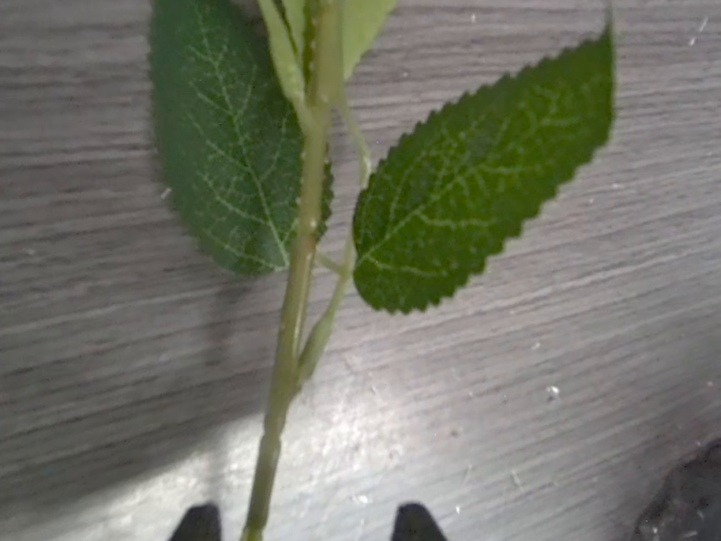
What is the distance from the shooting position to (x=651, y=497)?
189 mm

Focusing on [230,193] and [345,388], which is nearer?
[230,193]

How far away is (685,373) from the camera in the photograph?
0.18 meters

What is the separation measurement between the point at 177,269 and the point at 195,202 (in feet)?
0.04

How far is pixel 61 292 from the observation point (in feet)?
0.30

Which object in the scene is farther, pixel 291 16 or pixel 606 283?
pixel 606 283

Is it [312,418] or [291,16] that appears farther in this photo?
[312,418]

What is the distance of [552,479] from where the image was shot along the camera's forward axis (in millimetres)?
164

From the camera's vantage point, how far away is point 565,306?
152 millimetres

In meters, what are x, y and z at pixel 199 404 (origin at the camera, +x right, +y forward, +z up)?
(-0.034, 0.108, -0.026)

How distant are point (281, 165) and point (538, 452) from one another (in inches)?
4.35

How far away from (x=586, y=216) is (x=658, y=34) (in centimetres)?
4.9

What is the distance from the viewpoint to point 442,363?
0.447ft

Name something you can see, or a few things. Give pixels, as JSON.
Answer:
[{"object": "leaves", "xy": [477, 169]}]

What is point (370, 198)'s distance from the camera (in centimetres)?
9.4

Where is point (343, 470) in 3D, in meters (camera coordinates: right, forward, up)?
(-0.005, 0.129, -0.044)

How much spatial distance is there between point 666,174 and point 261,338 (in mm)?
124

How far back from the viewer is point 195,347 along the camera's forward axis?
10.5 centimetres
